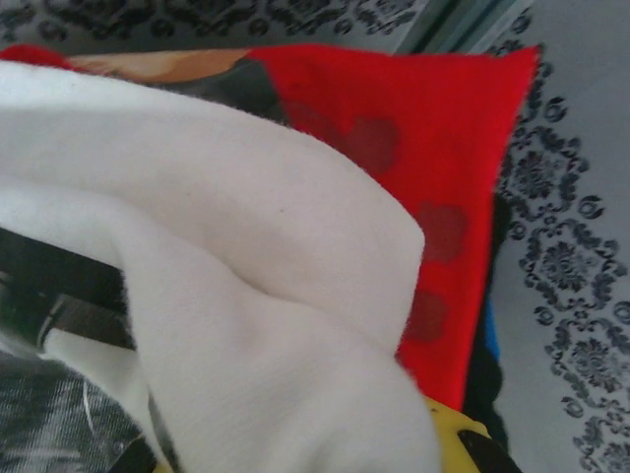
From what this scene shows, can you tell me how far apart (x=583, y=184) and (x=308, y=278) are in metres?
0.21

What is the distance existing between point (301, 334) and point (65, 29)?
0.25 meters

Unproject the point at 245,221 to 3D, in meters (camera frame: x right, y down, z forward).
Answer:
(-0.014, -0.004, 0.077)

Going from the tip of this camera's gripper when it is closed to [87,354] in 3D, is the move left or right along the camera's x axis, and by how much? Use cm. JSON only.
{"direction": "left", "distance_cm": 4.7}

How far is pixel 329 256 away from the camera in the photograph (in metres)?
0.08

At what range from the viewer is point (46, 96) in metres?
0.09

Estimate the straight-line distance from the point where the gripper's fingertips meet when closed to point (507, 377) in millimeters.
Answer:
257

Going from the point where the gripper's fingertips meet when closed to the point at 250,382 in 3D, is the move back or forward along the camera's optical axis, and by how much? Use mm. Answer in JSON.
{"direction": "back", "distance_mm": 38}

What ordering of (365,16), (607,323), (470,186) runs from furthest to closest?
(365,16) → (607,323) → (470,186)

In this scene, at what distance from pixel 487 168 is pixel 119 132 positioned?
9.1cm

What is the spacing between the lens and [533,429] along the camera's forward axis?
27.7 centimetres

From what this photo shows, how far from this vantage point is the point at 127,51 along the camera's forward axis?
0.808 ft

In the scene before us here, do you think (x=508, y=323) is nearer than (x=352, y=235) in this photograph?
No

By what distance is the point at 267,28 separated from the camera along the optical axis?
253mm

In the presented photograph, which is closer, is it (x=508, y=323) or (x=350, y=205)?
(x=350, y=205)

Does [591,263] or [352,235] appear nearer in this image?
[352,235]

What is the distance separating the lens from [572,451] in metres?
0.25

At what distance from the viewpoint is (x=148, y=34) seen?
23.6 centimetres

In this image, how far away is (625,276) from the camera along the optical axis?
20.0cm

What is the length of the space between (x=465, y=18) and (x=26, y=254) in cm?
27.2

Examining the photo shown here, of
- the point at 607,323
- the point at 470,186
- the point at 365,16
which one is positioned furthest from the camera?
the point at 365,16

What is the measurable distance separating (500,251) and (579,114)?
0.11 m

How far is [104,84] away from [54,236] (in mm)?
40

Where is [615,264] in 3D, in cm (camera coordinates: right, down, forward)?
(16.0, 1.3, 20.4)

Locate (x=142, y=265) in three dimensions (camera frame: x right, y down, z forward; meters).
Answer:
(-0.029, 0.004, 0.064)

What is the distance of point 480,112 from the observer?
0.333ft

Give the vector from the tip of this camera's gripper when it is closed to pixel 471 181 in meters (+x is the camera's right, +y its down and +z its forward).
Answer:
(0.042, -0.051, 0.011)
